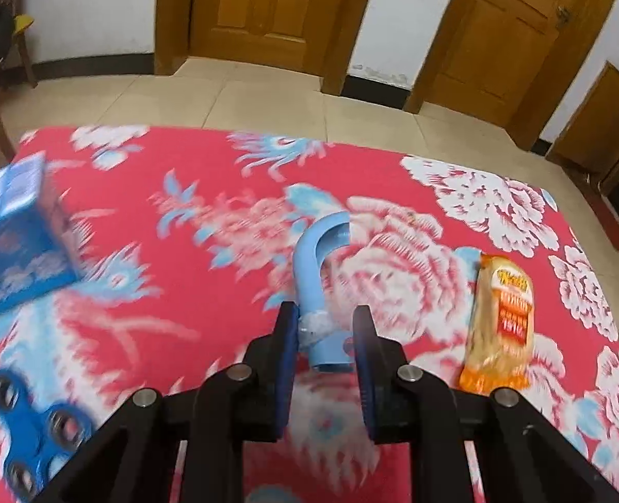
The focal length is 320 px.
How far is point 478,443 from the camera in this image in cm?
6.5

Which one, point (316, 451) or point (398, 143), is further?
point (398, 143)

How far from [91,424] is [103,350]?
0.039 m

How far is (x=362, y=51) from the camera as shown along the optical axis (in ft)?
4.189

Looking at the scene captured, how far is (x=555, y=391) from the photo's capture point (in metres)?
0.153

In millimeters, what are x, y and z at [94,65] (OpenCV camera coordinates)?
(-1209, -983, 1221)

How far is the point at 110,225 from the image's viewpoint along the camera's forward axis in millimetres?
170

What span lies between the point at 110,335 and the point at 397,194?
21.6 centimetres

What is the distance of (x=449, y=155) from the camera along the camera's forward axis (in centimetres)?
135.9

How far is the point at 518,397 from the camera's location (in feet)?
0.207

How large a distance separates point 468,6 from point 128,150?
5.957 feet

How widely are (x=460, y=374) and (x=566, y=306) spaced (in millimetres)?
147

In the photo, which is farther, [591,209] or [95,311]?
[591,209]

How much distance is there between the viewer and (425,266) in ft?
0.650

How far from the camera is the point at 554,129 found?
152.5 centimetres

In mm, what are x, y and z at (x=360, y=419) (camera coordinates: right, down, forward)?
(23, 80, 135)

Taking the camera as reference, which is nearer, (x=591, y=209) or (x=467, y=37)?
(x=467, y=37)

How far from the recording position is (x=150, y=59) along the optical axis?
1255 mm

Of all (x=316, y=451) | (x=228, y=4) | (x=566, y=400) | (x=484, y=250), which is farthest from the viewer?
(x=228, y=4)

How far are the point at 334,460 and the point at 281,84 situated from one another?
161.6 cm

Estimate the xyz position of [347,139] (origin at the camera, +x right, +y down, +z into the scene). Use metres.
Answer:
(0.154, -0.464, 1.249)

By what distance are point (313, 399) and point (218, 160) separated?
172 millimetres

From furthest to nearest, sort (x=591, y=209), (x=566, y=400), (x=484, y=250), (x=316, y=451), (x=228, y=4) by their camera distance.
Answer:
(x=591, y=209), (x=228, y=4), (x=484, y=250), (x=566, y=400), (x=316, y=451)
